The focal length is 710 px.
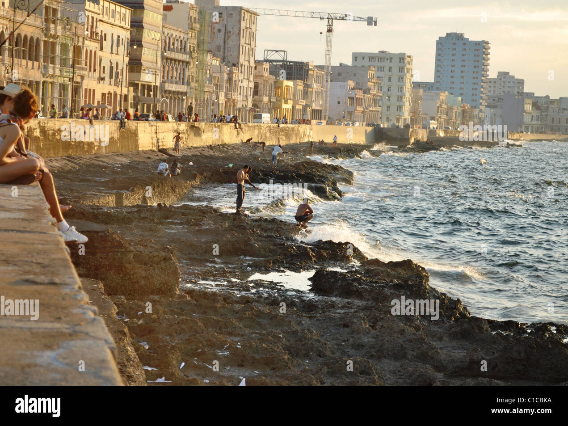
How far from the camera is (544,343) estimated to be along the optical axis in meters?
11.9

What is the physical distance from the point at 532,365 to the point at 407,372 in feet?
9.40

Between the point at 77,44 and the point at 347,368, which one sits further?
the point at 77,44

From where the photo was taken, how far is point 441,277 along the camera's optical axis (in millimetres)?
20239

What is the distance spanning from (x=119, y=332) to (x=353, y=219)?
81.7 feet

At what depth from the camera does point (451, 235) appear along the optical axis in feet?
104

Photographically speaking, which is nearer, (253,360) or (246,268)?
(253,360)

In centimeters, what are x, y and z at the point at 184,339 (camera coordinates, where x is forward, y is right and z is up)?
(914, -127, -162)

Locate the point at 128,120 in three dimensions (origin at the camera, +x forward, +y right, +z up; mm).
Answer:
(38961, -8506, 5020)

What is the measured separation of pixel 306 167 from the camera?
174 ft

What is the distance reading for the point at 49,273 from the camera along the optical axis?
4299 mm

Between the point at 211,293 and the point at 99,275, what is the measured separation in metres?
2.55

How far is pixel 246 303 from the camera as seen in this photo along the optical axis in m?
12.2

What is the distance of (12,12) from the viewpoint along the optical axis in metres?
44.7

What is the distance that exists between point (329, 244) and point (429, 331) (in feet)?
26.2

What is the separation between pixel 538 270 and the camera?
23992 millimetres

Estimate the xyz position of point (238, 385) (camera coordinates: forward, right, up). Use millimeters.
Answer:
(7464, -472, -1807)

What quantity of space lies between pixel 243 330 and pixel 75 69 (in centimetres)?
5154

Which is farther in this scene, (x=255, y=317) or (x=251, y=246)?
(x=251, y=246)

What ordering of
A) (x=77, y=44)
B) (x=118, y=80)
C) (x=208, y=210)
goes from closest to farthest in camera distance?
(x=208, y=210) < (x=77, y=44) < (x=118, y=80)

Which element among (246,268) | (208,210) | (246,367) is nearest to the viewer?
(246,367)

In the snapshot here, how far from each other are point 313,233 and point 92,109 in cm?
3782
